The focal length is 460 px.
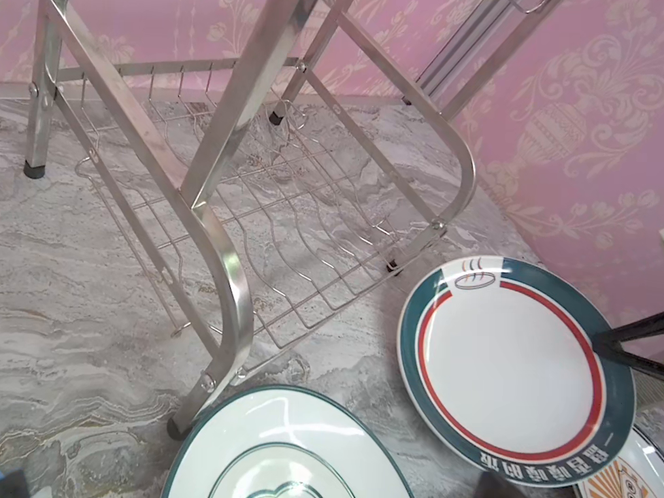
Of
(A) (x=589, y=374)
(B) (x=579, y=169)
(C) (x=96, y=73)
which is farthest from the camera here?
(B) (x=579, y=169)

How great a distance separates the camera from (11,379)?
25.9cm

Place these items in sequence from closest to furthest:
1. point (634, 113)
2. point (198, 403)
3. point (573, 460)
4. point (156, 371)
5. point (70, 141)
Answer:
point (198, 403)
point (156, 371)
point (70, 141)
point (573, 460)
point (634, 113)

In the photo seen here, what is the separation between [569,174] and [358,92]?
1.137 ft

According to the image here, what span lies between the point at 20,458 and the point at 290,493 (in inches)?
7.09

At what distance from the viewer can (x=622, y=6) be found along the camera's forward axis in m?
0.709

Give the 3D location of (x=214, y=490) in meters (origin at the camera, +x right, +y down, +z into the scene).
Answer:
(-0.078, 0.148, 0.294)

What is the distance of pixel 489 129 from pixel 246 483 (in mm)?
716

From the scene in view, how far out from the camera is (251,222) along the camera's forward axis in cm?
45.8

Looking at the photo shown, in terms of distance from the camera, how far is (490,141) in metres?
0.852

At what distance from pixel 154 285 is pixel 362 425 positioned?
0.191 meters

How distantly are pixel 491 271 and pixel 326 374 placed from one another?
8.17 inches

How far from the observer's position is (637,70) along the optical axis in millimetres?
712

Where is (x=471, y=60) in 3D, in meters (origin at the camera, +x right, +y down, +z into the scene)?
(0.232, -0.306, 0.842)

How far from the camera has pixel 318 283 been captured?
46.6 cm

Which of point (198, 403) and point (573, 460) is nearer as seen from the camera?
point (198, 403)

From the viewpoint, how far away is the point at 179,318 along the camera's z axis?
35.3 centimetres

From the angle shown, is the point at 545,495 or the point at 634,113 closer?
the point at 545,495

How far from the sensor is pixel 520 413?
0.459 metres

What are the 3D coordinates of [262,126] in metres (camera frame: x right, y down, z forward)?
(-0.090, -0.143, 0.564)

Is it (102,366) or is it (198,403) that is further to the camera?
(102,366)

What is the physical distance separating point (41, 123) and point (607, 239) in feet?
2.541

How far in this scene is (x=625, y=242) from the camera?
0.759m
